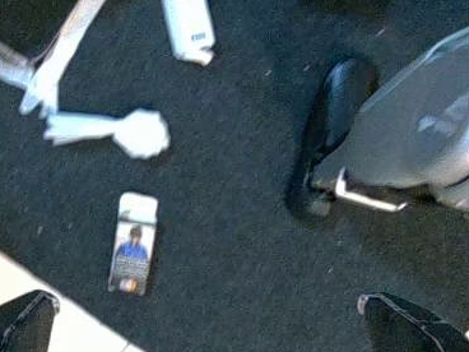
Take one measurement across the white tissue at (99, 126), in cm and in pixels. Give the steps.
True span ≈ 14.6 cm
Opposite edges: (48, 118), (168, 138)
Span in the image = √((168 − 48)² + (138 − 118)²) = 122 px
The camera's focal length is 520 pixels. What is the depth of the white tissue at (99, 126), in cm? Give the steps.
Distance from the camera = focal length × true span / span in the image = 520 × 14.6 / 122 = 62.2 cm
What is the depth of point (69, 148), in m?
0.63
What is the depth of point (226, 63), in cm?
59.8
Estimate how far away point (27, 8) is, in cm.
57.4
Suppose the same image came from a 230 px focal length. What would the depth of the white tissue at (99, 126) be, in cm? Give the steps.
Distance from the camera = focal length × true span / span in the image = 230 × 14.6 / 122 = 27.5 cm
